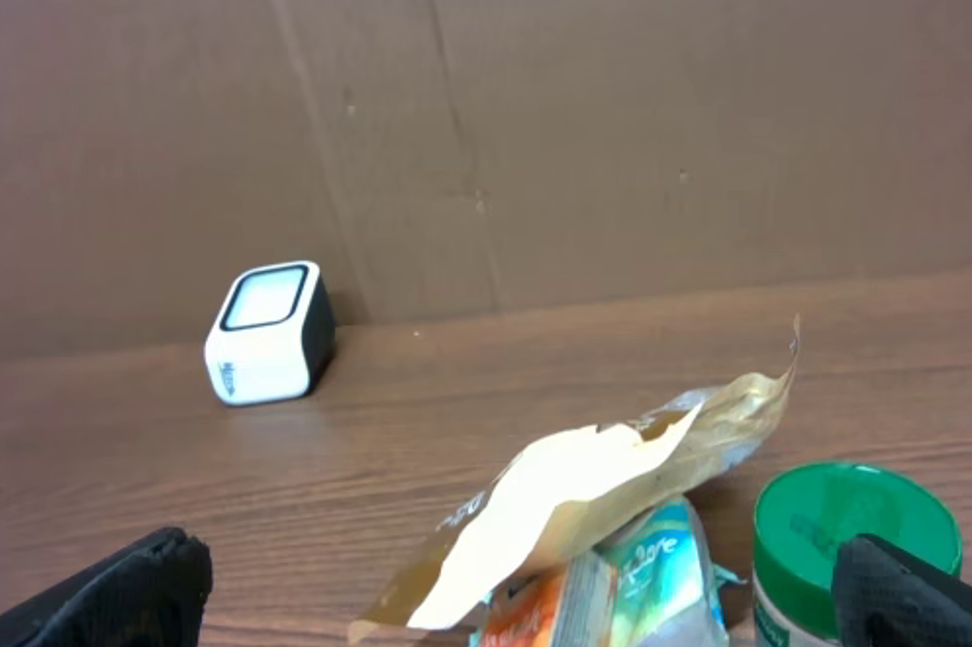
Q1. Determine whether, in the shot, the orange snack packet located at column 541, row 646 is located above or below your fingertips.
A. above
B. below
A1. B. below

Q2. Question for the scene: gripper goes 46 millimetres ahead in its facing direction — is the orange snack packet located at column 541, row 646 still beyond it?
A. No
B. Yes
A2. B. Yes

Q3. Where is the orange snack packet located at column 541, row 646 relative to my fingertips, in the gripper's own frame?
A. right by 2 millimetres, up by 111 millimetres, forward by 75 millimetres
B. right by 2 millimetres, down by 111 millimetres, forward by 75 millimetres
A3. B. right by 2 millimetres, down by 111 millimetres, forward by 75 millimetres

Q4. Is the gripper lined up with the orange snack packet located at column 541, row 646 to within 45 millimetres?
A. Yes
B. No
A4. B. No

